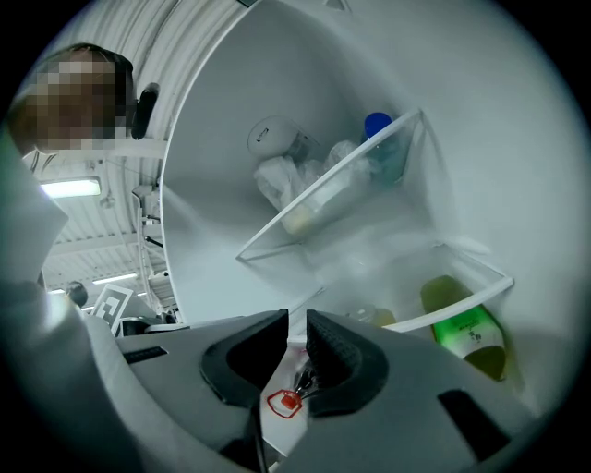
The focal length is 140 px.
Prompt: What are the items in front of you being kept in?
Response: White shelves or door bins, like a fridge's

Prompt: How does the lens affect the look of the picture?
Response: It gives a wide fisheye view with strong distortion and dark, rounded corners.

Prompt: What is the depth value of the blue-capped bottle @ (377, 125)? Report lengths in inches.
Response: 5.8 inches.

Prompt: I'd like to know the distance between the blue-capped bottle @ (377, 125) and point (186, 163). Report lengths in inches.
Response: 14.3 inches.

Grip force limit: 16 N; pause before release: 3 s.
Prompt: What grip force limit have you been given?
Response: 16 N

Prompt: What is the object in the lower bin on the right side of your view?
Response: It is a bottle with a bright green label.

